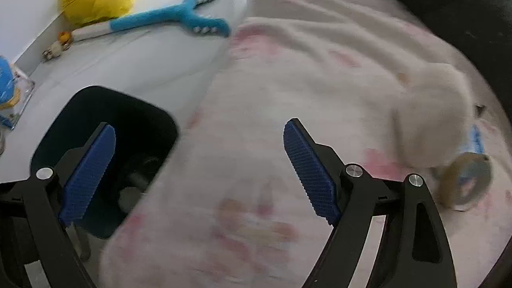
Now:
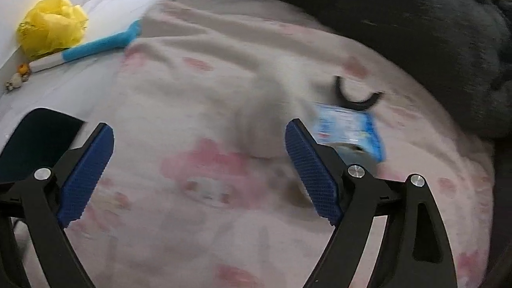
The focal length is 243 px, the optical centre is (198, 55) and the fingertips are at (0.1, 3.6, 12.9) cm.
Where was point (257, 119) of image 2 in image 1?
[432, 129]
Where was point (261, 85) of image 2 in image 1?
[437, 93]
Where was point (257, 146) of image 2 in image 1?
[424, 156]
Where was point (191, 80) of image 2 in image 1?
[343, 77]
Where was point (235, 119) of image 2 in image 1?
[394, 126]
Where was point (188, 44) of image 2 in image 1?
[327, 33]
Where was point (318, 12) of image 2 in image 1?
[423, 14]
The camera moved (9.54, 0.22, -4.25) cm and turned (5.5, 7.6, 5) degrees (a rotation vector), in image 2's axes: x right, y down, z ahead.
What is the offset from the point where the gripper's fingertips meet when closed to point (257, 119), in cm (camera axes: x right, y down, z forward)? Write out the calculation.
Match in image 1: (432, 129)
Lens distortion: too large to triangulate
Depth ≈ 14.8 cm
Right of the camera ≈ 3.8 cm
Down from the camera ≈ 4.1 cm
From the fingertips = (right, down, depth) − fingertips = (3.8, 4.1, 14.8) − (0.1, 3.6, 12.9) = (3.7, 0.5, 1.9) cm
Between the fingers? no
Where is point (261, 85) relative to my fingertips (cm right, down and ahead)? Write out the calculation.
Match in image 1: (437, 93)
Lens distortion: too large to triangulate
Depth ≈ 15.0 cm
Right of the camera = (x − centre x) × depth ÷ focal length = (261 − 198) × 15.0 ÷ 243 = 3.9 cm
Down from the camera = (y − centre y) × depth ÷ focal length = (85 − 55) × 15.0 ÷ 243 = 1.9 cm
From the fingertips = (right, down, depth) − fingertips = (3.9, 1.9, 15.0) − (0.1, 3.6, 12.9) = (3.8, -1.7, 2.1) cm
Between the fingers? no
